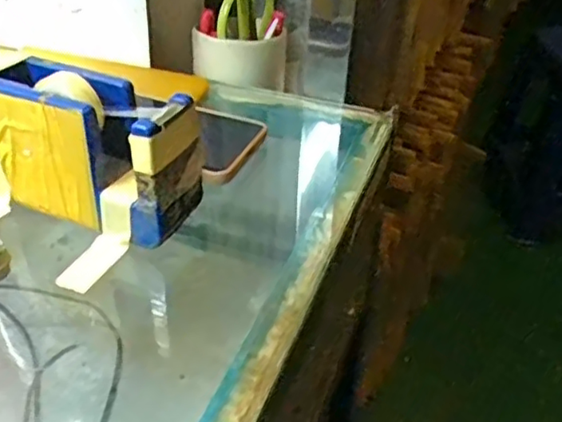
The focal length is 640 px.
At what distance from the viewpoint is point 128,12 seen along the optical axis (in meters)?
0.504

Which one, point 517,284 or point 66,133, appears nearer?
point 66,133

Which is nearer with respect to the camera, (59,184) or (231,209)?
(59,184)

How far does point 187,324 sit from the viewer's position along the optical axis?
1.744 ft

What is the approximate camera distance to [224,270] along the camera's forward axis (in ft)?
1.922

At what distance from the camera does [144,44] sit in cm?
51.6

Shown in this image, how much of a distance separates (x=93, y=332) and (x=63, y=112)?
242mm

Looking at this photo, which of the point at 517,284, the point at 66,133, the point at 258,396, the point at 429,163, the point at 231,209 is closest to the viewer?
the point at 258,396

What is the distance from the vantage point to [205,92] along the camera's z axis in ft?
1.719

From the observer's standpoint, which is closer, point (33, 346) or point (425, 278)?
point (33, 346)

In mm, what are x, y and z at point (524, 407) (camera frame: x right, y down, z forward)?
(447, 360, 1183)

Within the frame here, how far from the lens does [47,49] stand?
0.551 meters

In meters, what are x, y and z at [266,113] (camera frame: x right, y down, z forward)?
(-0.012, -0.080, 0.519)

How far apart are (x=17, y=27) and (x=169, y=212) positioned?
31.4cm

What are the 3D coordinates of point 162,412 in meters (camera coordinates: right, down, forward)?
(-0.084, 0.143, 0.449)

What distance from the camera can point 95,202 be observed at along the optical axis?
34.9 cm

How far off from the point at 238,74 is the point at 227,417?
1.053 feet

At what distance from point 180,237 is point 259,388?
33.8 cm

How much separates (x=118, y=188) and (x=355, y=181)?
156 mm

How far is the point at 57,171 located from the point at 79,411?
7.75 inches

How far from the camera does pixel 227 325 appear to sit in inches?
21.18

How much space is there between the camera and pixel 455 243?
1005 mm

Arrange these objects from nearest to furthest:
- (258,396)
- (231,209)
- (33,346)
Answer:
(258,396), (33,346), (231,209)
